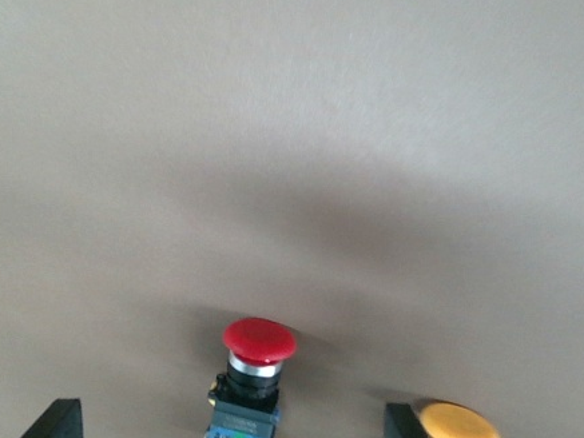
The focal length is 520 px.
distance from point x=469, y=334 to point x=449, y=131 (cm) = 10.7
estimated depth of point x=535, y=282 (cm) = 26.6
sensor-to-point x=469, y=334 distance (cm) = 27.5
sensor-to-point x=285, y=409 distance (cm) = 29.6
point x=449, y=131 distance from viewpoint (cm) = 26.1
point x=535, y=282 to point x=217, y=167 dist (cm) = 17.5
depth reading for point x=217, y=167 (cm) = 28.0
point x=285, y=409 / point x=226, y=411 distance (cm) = 4.2
